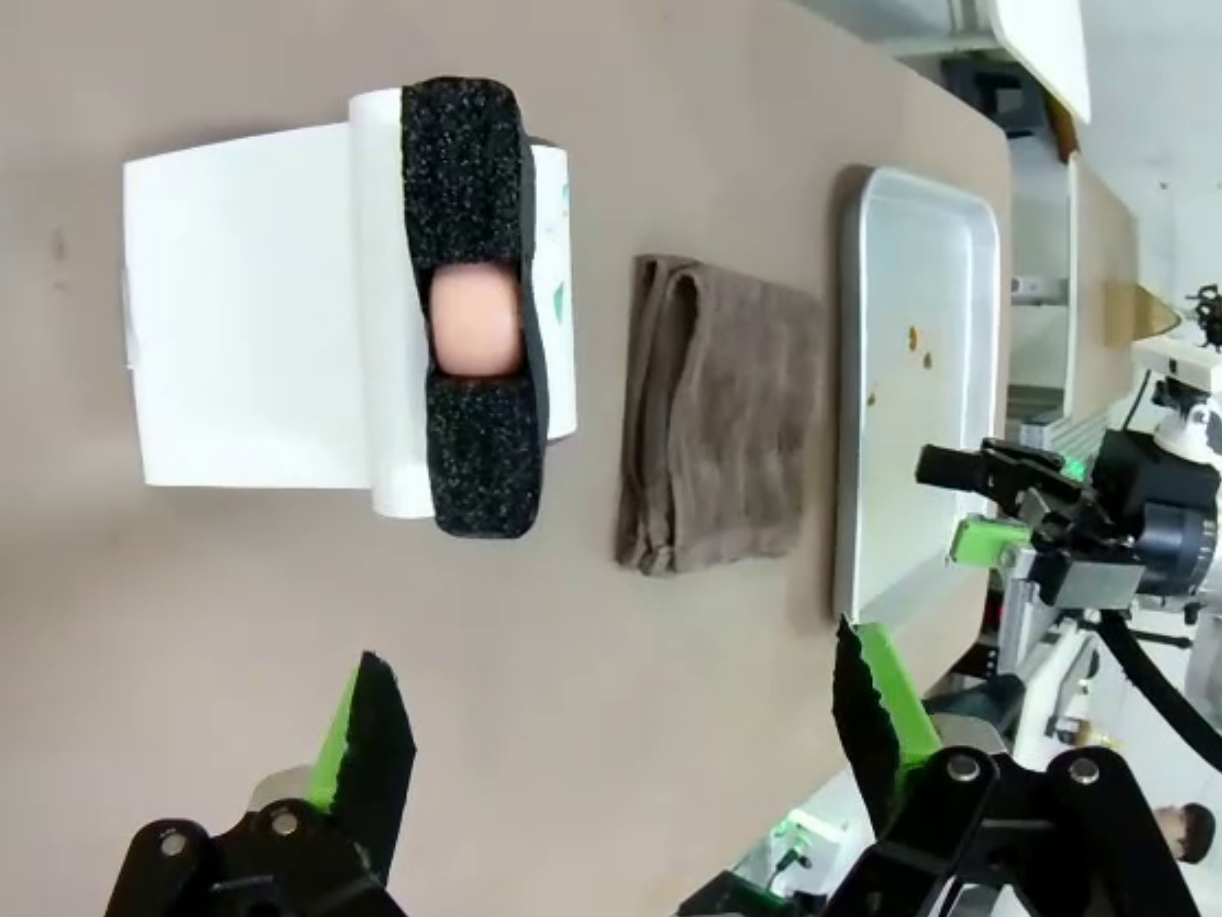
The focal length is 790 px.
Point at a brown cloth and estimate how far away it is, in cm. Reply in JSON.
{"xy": [724, 341], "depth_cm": 42.0}
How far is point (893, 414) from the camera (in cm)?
62.2
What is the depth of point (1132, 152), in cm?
305.8
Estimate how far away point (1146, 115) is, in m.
2.952
